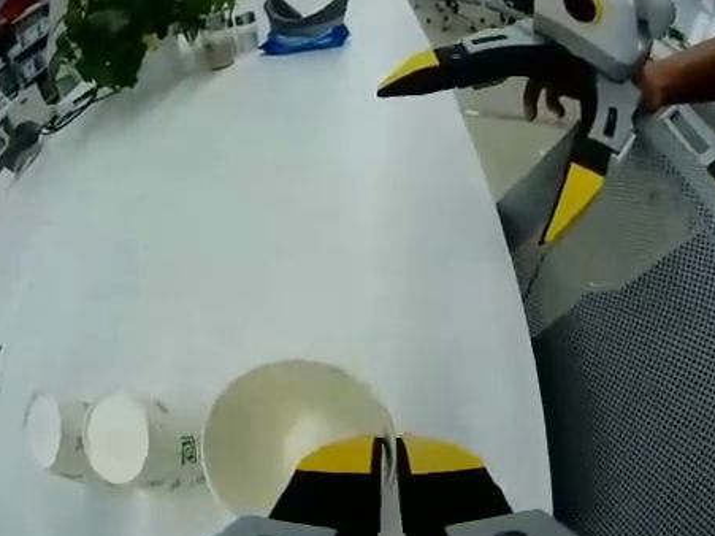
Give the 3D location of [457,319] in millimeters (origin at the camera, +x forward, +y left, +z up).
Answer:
(248, -77, -40)

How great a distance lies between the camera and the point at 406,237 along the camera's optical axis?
0.29m

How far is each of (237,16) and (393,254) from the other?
665 millimetres

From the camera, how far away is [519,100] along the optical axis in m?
2.00

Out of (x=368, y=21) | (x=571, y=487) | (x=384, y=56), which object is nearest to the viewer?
(x=571, y=487)

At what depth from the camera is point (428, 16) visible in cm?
319.4

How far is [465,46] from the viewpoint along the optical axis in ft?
0.62

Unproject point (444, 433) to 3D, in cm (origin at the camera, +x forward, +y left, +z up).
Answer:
(20.2, -5.8, -11.2)

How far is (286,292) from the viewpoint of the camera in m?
0.27

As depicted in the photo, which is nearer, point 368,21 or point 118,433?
point 118,433

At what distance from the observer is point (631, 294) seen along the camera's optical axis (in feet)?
0.73

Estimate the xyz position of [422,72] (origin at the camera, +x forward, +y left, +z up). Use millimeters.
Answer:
(199, -42, 135)

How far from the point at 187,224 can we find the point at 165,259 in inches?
1.77

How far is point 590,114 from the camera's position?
0.15 metres

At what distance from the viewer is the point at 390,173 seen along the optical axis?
1.121 feet

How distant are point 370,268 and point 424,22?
4001 mm

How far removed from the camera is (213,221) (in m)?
0.32

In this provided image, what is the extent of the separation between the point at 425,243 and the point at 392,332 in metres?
0.09

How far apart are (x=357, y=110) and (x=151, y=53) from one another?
45.7cm

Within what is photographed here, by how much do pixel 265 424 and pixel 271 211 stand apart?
234 mm

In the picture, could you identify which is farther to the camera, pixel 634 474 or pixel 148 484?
pixel 634 474

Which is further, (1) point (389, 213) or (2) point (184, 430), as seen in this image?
(1) point (389, 213)

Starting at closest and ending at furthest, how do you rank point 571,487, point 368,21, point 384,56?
point 571,487, point 384,56, point 368,21
